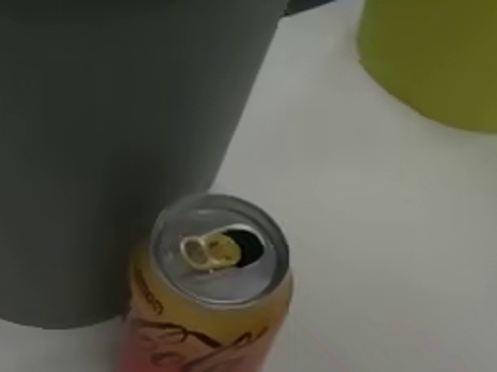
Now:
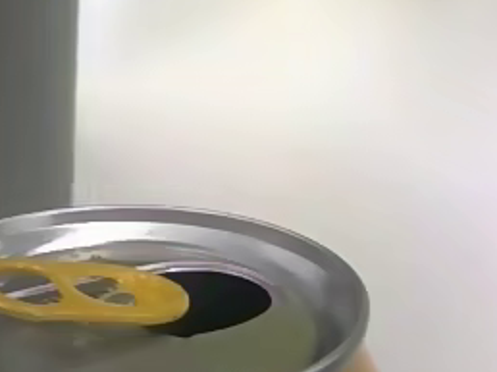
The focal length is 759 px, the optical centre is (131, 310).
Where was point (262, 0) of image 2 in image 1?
[389, 159]
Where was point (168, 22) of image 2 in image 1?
[308, 152]
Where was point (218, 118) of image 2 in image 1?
[325, 234]
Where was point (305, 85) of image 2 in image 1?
[403, 232]
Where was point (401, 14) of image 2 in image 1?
out of view
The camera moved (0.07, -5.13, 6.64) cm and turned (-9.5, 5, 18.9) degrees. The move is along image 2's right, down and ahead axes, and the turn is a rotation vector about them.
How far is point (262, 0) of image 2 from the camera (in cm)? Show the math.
Same point in image 1: (389, 159)
Lens distortion: small
Without the rotation = (389, 159) rotated by (9.5, -5, -18.9) degrees = (245, -39)
Parallax in y = -39 - 0 = -39 px
Pixels from centre = -39 - 310 = -349 px
Depth = (focal length * move down - pixels from centre * move ahead) / parallax = (759 * (-5.13) - (-349) * 6.64) / (-39) = (-3893.67 - (-2317.36)) / (-39) = -1576.31 / (-39) = 40.4 cm
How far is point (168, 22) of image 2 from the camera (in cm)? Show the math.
Same point in image 1: (308, 152)
Lens distortion: small
Without the rotation = (308, 152) rotated by (9.5, -5, -18.9) degrees = (164, -21)
Parallax in y = -21 - 22 = -43 px
Pixels from centre = -21 - 310 = -331 px
Depth = (focal length * move down - pixels from centre * move ahead) / parallax = (759 * (-5.13) - (-331) * 6.64) / (-43) = (-3893.67 - (-2197.84)) / (-43) = -1695.83 / (-43) = 39.4 cm
